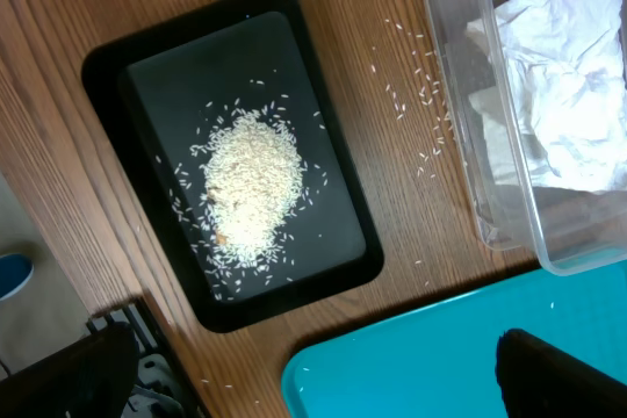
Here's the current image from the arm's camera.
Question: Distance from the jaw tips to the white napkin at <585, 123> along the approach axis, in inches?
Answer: 10.1in

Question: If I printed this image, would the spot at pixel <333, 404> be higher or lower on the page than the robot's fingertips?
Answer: lower

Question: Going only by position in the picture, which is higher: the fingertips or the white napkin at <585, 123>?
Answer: the white napkin at <585, 123>

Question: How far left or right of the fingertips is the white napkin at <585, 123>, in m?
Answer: right 0.233m

